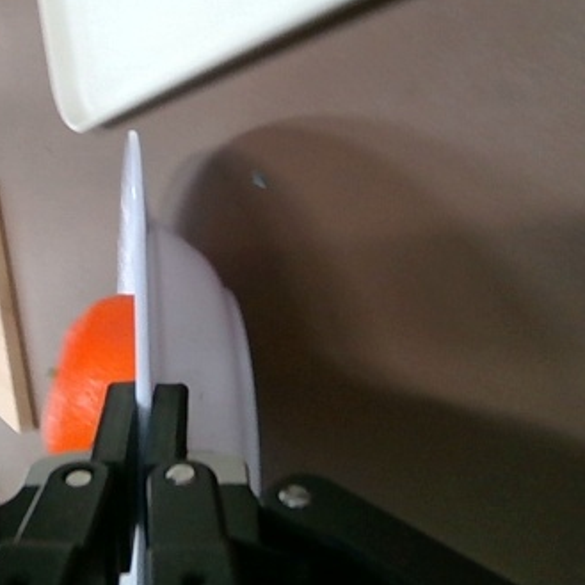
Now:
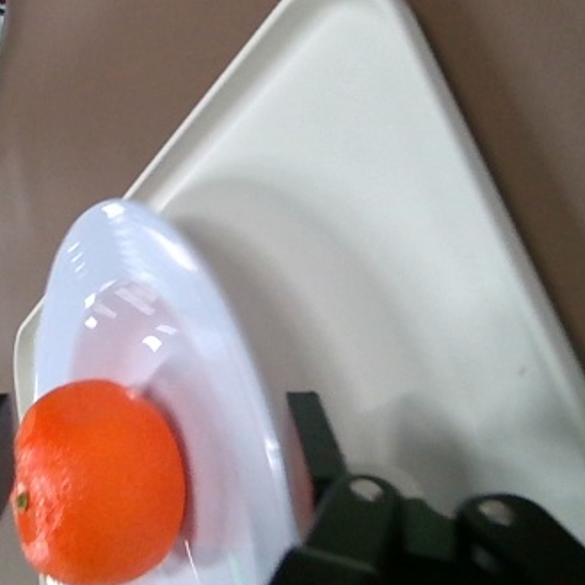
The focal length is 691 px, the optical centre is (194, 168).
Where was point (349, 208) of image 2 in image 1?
out of view
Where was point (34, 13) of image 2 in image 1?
out of view
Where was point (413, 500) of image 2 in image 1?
on the gripper
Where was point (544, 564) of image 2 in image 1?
on the gripper
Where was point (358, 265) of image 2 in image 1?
out of view
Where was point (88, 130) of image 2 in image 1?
out of view
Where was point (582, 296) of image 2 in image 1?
out of view
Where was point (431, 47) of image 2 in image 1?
out of view
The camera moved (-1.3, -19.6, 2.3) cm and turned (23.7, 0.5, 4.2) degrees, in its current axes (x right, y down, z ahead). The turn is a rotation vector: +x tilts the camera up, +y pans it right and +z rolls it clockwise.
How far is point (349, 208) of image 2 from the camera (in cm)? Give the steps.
Same point in image 1: out of view, so can't triangulate
Depth ≈ 19.6 cm
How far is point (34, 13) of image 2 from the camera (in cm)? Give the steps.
Same point in image 1: out of view, so can't triangulate
Depth ≈ 48.2 cm
